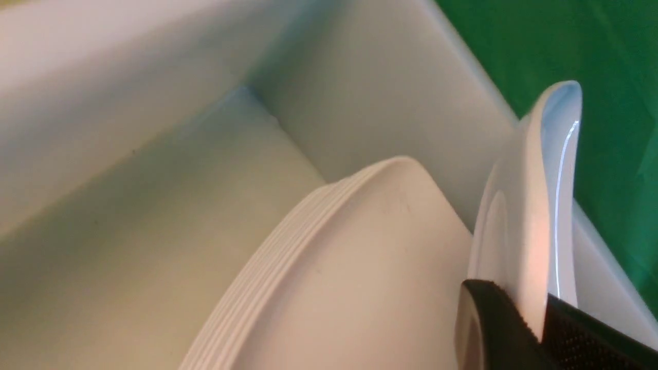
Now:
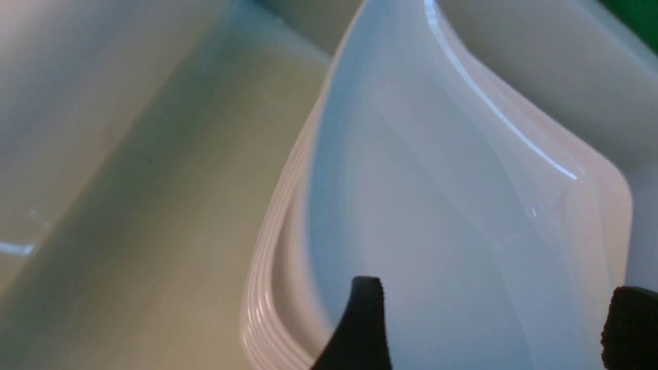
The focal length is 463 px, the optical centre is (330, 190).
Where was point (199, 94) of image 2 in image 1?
[171, 169]
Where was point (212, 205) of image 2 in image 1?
[145, 298]
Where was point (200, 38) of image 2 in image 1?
[191, 112]
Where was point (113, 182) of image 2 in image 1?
[39, 243]
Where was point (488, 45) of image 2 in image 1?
[468, 208]
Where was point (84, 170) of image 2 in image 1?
[9, 221]
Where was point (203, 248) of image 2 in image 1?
[117, 349]
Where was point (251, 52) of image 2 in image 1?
[238, 141]
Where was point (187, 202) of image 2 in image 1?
[118, 288]
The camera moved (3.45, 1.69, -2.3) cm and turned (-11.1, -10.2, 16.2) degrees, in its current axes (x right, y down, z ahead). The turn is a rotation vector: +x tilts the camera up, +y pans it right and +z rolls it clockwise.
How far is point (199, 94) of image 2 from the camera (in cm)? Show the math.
In image 1: (171, 169)
Lens distortion: small
Without the rotation = (171, 169) rotated by (11.1, 10.2, -16.2) degrees = (244, 114)
Shift in x = 244 − 199 = 45 px
Pixels from centre = 244 − 330 = -86 px
Depth = (focal length × move right − pixels from centre × move ahead) ÷ shift = (463 × 3.45 − (-86) × (-2.3)) ÷ 45 = (1597.35 − 197.8) ÷ 45 = 1399.55 ÷ 45 = 31.1 cm
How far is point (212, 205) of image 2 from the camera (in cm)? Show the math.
In image 1: (145, 298)
Lens distortion: small
Without the rotation = (145, 298) rotated by (11.1, 10.2, -16.2) degrees = (261, 237)
Shift in x = 261 − 212 = 49 px
Pixels from centre = 261 − 330 = -69 px
Depth = (focal length × move right − pixels from centre × move ahead) ÷ shift = (463 × 3.45 − (-69) × (-2.3)) ÷ 49 = (1597.35 − 158.7) ÷ 49 = 1438.65 ÷ 49 = 29.4 cm
